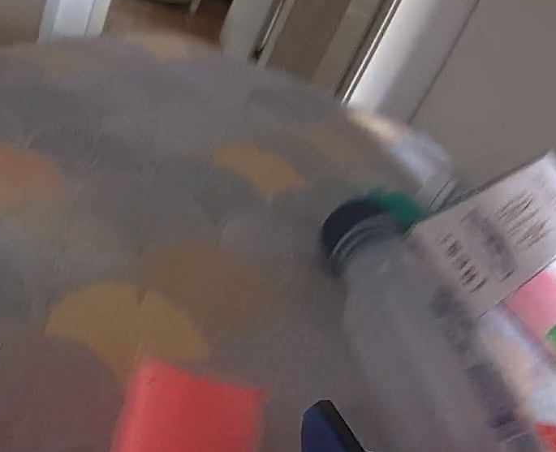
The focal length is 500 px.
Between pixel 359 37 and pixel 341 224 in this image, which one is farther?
pixel 359 37

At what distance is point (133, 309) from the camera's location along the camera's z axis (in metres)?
0.173

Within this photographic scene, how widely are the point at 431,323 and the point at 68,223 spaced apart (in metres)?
0.149

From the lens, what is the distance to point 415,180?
15.62 inches

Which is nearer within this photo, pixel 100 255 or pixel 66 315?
pixel 66 315

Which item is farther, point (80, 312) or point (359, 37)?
point (359, 37)

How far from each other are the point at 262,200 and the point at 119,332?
0.409 feet

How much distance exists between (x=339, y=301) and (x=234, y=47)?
112.56 inches

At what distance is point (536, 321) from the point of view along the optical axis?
28.9cm

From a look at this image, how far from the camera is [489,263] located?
236 mm

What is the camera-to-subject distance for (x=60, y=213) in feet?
0.628

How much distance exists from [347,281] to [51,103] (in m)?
0.182

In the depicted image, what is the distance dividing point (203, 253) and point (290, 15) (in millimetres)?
2156

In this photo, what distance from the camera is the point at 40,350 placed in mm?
142

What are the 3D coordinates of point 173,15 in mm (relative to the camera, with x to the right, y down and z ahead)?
(-651, -1482, 3229)

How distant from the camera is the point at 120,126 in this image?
10.28 inches

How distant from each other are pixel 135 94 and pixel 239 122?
0.070 meters

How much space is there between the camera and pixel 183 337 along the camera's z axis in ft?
0.574

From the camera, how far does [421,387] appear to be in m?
0.171

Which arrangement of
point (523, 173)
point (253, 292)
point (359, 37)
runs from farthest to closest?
point (359, 37) > point (523, 173) > point (253, 292)

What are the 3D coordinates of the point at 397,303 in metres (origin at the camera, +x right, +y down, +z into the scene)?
(0.047, 0.029, 0.190)

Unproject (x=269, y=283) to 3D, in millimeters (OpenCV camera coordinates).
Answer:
(-3, 25, 220)

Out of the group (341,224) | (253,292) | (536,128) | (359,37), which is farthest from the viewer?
(359,37)
